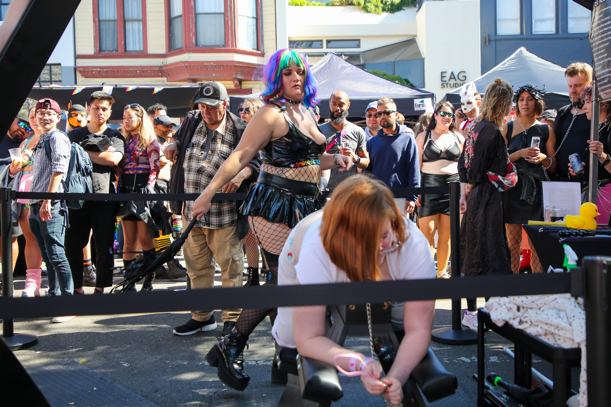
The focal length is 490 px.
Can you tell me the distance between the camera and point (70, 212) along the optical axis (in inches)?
187

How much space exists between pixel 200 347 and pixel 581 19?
2111 centimetres

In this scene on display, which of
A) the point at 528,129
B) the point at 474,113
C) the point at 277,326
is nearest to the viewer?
the point at 277,326

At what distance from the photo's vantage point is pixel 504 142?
4.01m

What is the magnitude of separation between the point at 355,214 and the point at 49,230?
11.7ft

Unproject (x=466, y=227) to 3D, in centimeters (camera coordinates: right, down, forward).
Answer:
(136, 20, 417)

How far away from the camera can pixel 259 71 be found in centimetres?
319

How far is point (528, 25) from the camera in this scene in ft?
61.9

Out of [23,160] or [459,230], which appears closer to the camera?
[459,230]

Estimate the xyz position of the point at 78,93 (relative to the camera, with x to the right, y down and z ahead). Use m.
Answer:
(-5.42, -2.62, 11.75)

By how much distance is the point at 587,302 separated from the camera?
1491 mm

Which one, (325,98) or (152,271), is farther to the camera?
(325,98)

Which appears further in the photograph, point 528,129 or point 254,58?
point 254,58

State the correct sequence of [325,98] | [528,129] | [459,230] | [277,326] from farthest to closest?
1. [325,98]
2. [528,129]
3. [459,230]
4. [277,326]

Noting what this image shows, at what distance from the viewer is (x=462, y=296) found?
4.94 ft

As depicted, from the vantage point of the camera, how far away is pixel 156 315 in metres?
4.52

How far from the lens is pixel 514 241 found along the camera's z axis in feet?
14.5

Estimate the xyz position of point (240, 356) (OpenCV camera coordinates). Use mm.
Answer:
(-369, 873, 2811)

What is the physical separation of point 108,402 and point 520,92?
13.5 ft

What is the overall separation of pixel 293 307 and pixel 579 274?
915 mm

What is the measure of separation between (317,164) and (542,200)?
7.79 feet

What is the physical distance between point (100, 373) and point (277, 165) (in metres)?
1.78

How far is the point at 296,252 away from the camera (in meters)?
2.18
